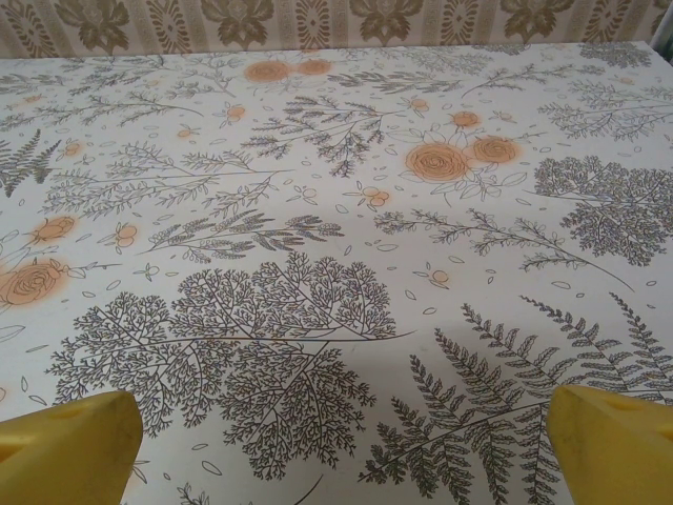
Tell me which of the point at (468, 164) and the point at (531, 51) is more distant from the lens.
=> The point at (531, 51) is further.
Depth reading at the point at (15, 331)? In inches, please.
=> Depth: 7.6 inches.
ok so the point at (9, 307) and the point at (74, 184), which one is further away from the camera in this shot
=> The point at (74, 184), I'd say.
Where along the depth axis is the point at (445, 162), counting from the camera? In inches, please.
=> Looks like 10.5 inches.
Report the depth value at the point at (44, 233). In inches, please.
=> About 9.3 inches from the camera.
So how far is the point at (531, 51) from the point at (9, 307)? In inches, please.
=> 16.9 inches or so.
